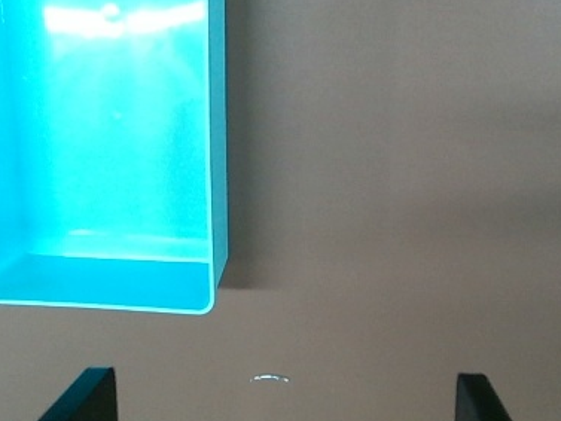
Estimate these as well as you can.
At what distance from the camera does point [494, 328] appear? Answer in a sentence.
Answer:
It's roughly 59.5 centimeters from the lens.
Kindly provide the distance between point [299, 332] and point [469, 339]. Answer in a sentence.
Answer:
My estimate is 18.0 centimeters.
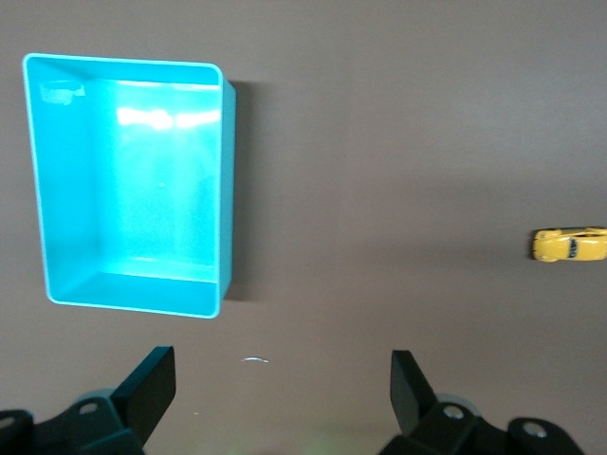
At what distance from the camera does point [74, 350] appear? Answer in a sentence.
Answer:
It's roughly 63.4 centimeters from the lens.
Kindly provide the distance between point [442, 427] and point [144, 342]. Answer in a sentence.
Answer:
My estimate is 62.4 centimeters.
